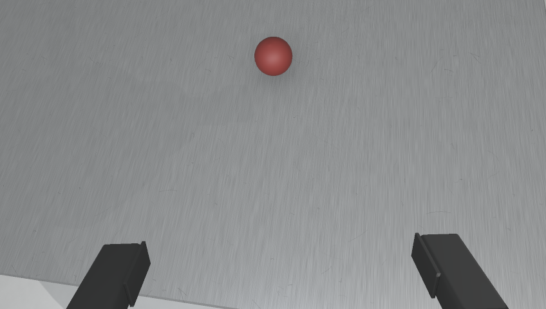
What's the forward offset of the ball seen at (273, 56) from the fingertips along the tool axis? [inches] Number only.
11.3
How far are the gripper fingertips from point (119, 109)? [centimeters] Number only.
37.1
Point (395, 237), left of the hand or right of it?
right
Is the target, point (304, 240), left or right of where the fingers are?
right
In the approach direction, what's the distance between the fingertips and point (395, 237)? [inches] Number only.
6.4
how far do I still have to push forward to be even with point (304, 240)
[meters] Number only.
0.172
